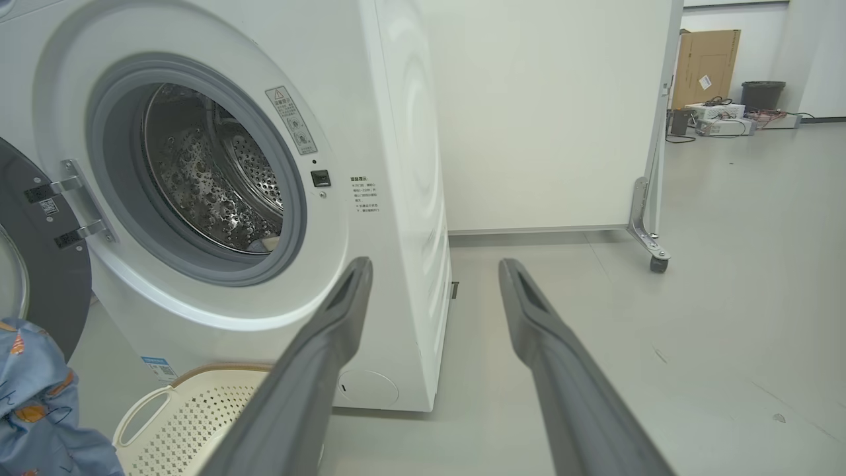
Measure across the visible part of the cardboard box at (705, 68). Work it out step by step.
Physical size ≈ 47.4 cm
Endpoints: (700, 103), (711, 30)
Apparent size = √((711 - 700)² + (103 - 30)²) = 74 px
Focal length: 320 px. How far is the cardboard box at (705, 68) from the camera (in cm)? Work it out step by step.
Depth = focal length × physical size / apparent size = 320 × 47.4 / 74 = 205.0 cm
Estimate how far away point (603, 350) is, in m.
0.683
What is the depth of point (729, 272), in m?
0.856
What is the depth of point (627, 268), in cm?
92.9
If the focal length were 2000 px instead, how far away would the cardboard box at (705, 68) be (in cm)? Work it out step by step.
Depth = focal length × physical size / apparent size = 2000 × 47.4 / 74 = 1281.1 cm
